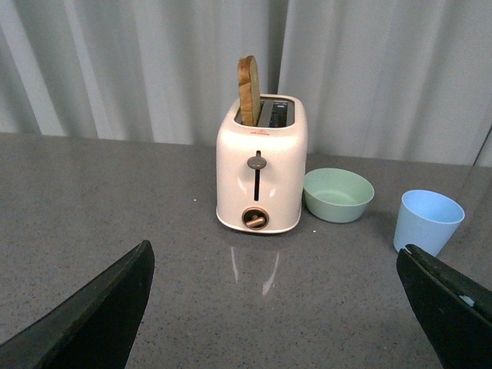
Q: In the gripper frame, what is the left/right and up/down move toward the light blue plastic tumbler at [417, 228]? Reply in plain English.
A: It's 0.221 m right and 0.179 m down in the gripper's frame.
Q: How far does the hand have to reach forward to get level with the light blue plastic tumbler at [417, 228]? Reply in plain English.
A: 0.247 m or so.
